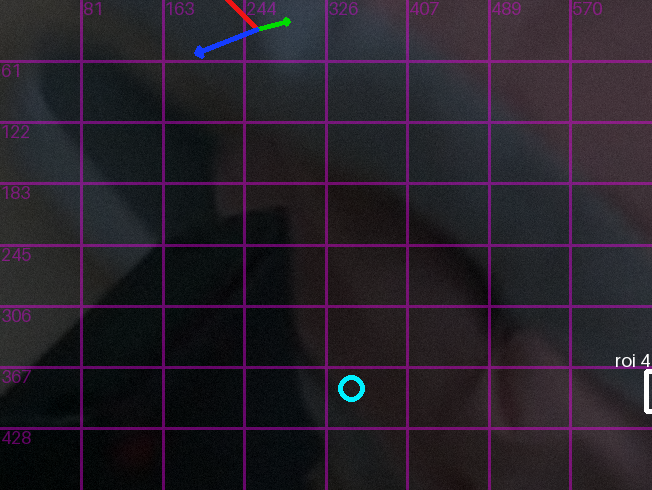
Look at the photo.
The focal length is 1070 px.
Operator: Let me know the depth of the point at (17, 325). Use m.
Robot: 0.195m
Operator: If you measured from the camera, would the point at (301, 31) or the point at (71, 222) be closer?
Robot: the point at (301, 31)
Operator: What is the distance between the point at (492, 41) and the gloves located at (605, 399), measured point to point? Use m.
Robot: 0.032m
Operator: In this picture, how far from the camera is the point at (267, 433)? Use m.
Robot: 0.092m
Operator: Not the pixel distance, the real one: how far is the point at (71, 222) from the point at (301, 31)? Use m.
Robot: 0.122m
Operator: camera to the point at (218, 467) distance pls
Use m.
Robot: 0.083m
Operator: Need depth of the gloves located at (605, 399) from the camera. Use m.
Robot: 0.090m
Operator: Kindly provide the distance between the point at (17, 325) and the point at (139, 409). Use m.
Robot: 0.129m
